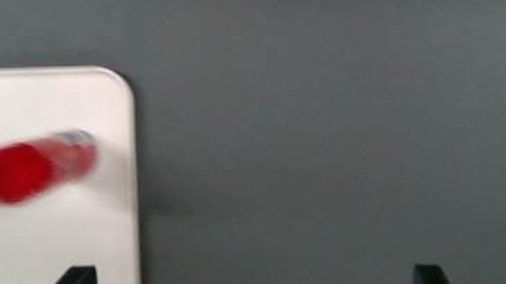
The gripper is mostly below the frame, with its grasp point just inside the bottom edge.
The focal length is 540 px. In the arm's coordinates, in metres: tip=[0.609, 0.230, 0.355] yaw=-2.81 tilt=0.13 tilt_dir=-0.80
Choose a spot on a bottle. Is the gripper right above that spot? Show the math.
Bottle: at (20, 171)
Going straight down, the gripper lands at: (296, 142)
Gap right in the picture ≈ -0.193 m
Gap up in the picture ≈ -0.002 m
Picture right, in the arm's axes = (cos(yaw), sin(yaw)) = (cos(-2.81), sin(-2.81)) = (-0.946, -0.326)
Picture up, in the arm's axes = (-sin(yaw), cos(yaw)) = (0.326, -0.946)
Move = gap right · picture right + gap up · picture up = -0.193 · (-0.946, -0.326) + (-0.002) · (0.326, -0.946) = (0.182, 0.065) m
New position = tip + move = (0.609, 0.230) + (0.182, 0.065) = (0.791, 0.295) m
Length of the move = √(0.182² + 0.065²) = 0.193 m
Lined up (within 0.02 m)? 0.193 ≥ 0.02, so no
